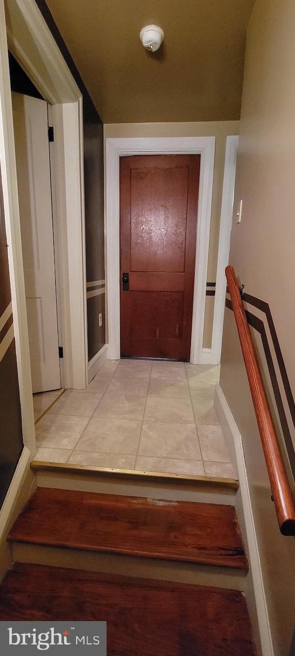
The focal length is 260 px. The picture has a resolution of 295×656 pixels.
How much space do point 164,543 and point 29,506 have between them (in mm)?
620

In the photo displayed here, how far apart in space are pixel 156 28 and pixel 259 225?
1282 mm

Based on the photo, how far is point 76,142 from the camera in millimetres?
1761

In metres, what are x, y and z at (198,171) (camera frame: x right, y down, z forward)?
(0.47, -1.43, 2.42)

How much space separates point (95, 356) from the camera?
2406mm

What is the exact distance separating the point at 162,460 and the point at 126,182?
2358 millimetres

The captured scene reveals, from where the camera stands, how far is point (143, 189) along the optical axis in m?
2.49

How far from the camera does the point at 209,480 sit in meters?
1.18

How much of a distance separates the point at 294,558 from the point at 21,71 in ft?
8.38

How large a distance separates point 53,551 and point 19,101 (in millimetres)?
2407

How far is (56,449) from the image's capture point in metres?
1.37

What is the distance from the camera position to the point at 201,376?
241 cm

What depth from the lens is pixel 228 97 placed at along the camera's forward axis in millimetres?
1939

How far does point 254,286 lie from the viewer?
112cm

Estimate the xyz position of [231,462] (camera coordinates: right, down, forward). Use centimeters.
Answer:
(41, 66, 130)

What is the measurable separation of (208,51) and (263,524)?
2.40 metres

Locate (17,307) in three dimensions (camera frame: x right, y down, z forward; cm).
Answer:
(-55, -9, 113)

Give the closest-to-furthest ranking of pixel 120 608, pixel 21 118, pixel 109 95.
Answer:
pixel 120 608, pixel 21 118, pixel 109 95

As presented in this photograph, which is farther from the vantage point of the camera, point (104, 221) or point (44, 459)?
point (104, 221)

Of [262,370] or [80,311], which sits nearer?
[262,370]

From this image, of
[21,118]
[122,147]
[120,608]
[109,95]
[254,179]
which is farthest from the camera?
[122,147]

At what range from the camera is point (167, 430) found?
1571 millimetres

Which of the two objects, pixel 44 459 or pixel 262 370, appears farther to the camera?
pixel 44 459
